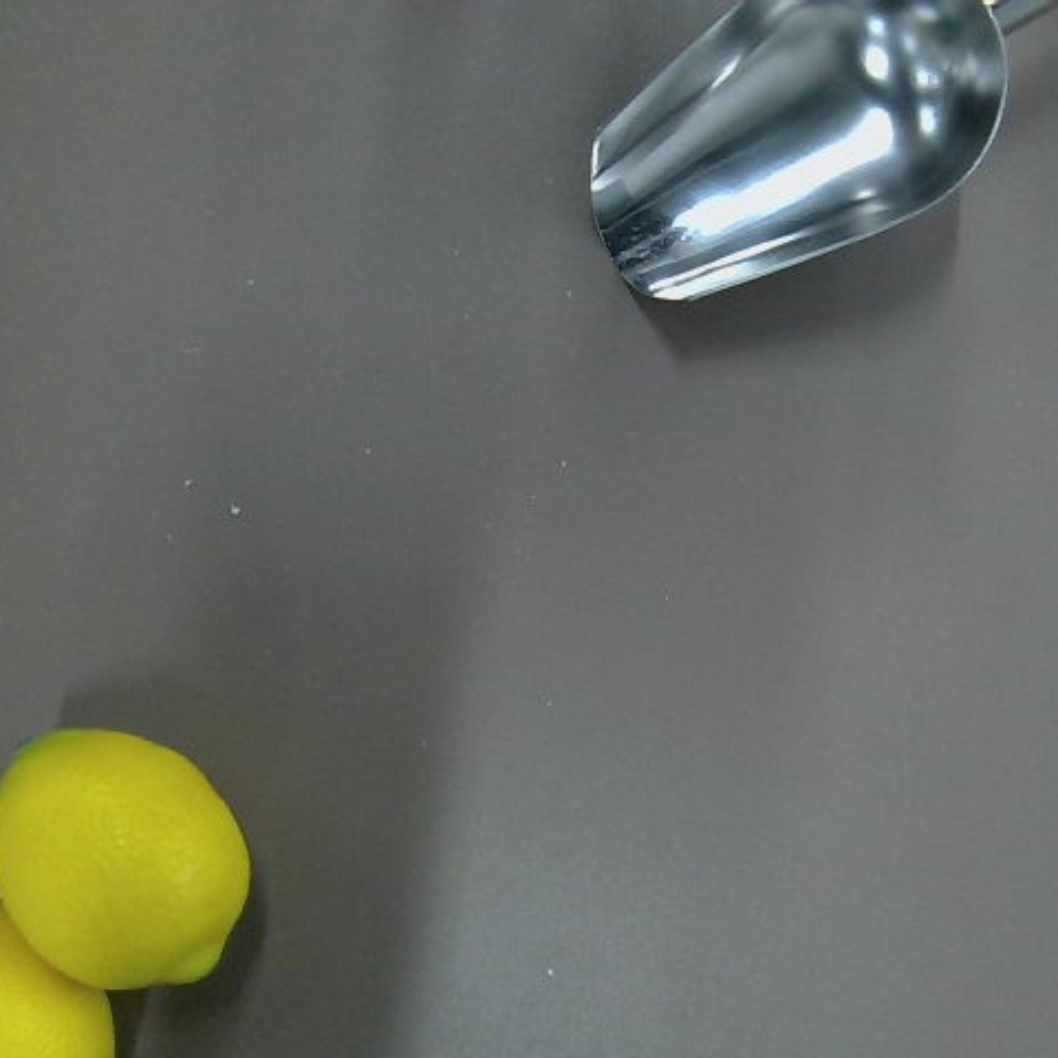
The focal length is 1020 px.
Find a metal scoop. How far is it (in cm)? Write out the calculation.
Pixel: (814, 122)
Endpoints: (594, 197), (1004, 45)
Apparent span = √((1004 - 594)² + (197 - 45)²) = 437 px
True span ≈ 14.7 cm
Depth = focal length · true span / apparent span = 1020 · 14.7 / 437 = 34.3 cm
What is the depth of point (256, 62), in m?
0.373
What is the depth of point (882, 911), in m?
0.372
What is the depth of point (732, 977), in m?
0.368
